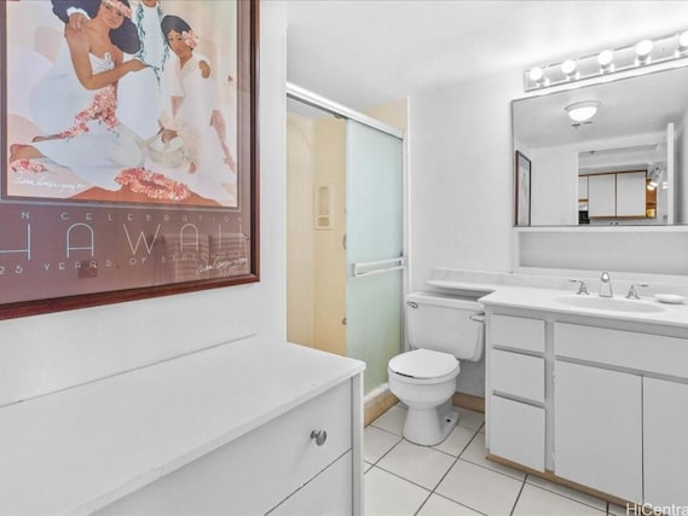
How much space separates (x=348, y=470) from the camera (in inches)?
40.8

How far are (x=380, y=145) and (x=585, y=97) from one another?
1.26 meters

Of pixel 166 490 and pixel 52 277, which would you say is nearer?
pixel 166 490

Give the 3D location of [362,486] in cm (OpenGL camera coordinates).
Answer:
(5, -63, -105)

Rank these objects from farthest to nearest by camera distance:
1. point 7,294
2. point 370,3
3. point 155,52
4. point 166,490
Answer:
point 370,3 → point 155,52 → point 7,294 → point 166,490

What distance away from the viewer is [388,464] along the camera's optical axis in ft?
6.78

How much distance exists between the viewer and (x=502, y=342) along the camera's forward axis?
198 centimetres

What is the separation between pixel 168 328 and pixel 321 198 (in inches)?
69.9

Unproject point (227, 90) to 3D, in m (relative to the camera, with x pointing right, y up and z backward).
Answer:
(-0.36, 0.52, -1.18)

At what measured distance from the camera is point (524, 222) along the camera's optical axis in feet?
8.15

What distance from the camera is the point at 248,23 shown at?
1239mm

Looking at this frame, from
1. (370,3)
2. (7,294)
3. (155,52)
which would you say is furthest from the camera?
(370,3)

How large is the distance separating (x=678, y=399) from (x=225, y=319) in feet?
5.90

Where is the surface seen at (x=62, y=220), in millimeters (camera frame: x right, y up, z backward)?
(-617, 82, -829)

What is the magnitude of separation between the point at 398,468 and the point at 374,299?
3.50 ft

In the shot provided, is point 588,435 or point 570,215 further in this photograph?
point 570,215

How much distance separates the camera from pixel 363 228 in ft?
8.47

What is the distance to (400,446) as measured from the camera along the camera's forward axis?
224cm

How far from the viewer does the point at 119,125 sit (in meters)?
0.93

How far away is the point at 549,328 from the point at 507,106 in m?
1.49

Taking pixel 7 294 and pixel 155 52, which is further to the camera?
pixel 155 52

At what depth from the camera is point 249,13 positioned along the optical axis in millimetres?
1243

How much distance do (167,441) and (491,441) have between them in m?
1.86
